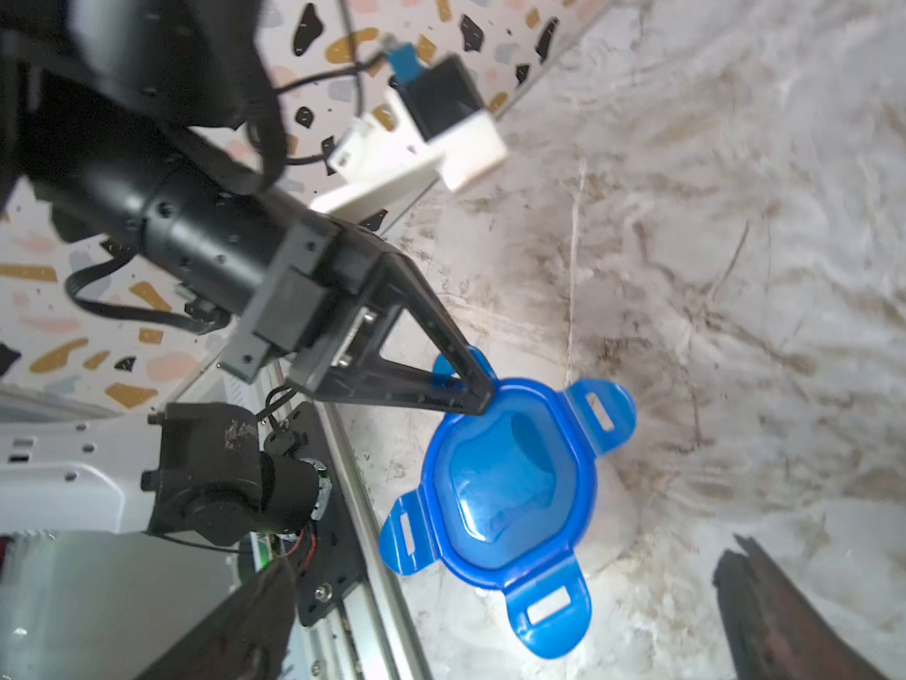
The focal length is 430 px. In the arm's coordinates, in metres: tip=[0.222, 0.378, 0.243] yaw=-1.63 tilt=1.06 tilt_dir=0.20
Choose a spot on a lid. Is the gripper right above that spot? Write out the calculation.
Lid: pixel (510, 478)
Going straight down, the gripper lands at: (658, 603)
Error right in the image ≈ -0.037 m
Error up in the image ≈ 0.042 m
Image right, in the arm's axes = (cos(yaw), sin(yaw)) = (cos(-1.63), sin(-1.63)) = (-0.059, -0.998)
Image up, in the arm's axes = (-sin(yaw), cos(yaw)) = (0.998, -0.059)
Move = error right × image right + error up × image up = -0.037 × (-0.059, -0.998) + 0.042 × (0.998, -0.059) = (0.044, 0.034) m
Goal = tip + move = (0.222, 0.378) + (0.044, 0.034) = (0.266, 0.412) m
Length of the move = √(0.044² + 0.034²) = 0.056 m
Lined up (within 0.02 m)? 0.056 ≥ 0.02, so no
